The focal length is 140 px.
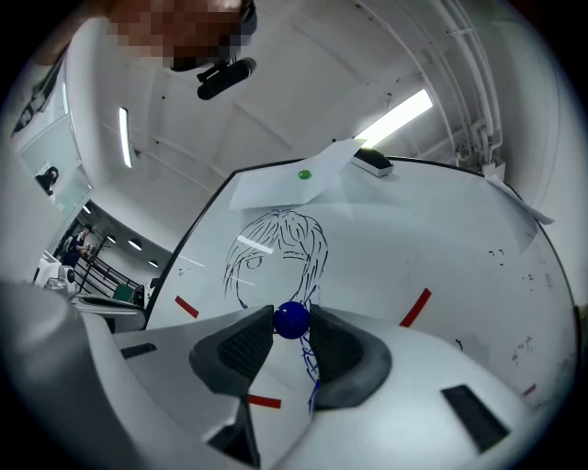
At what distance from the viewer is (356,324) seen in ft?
0.215

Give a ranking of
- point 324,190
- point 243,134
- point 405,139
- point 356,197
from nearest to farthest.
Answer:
point 356,197 → point 324,190 → point 405,139 → point 243,134

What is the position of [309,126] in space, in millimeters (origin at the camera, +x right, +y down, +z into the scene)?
(228, -1674, 1760)

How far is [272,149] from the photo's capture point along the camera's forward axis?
2.124 metres

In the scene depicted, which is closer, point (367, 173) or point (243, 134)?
point (367, 173)

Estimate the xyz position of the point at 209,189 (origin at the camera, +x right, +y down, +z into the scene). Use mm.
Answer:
(-1827, -1037, 2667)

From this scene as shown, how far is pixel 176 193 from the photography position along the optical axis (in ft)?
7.918

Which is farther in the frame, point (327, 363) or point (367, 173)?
point (367, 173)

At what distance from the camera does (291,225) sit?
227mm

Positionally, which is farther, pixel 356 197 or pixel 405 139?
pixel 405 139

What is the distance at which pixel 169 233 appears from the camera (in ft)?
8.528

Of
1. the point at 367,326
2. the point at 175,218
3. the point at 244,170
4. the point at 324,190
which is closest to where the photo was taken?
the point at 367,326

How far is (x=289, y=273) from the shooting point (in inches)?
6.88

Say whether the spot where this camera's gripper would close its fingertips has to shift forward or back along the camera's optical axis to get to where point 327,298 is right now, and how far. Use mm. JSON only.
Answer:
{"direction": "forward", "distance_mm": 40}

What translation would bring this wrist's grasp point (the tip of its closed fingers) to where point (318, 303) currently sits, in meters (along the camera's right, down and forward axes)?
(0.034, 0.021, 0.039)

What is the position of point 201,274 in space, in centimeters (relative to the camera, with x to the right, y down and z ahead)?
(-15.0, 6.0, 19.8)

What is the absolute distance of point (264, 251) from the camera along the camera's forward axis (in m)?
0.204

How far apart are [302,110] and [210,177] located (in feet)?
7.391

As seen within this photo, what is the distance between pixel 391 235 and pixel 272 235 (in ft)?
0.599

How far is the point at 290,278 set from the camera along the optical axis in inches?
6.68

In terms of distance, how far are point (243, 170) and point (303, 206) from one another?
1.004ft

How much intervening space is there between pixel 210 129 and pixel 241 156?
0.731 meters

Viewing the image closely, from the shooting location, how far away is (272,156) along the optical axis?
223.8 cm

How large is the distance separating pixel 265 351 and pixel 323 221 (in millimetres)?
186

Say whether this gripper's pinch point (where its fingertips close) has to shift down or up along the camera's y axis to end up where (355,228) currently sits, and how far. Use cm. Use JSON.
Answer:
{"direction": "up", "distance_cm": 6.7}

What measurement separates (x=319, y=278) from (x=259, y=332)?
0.327 feet

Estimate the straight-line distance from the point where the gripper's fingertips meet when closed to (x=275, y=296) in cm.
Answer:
5.8
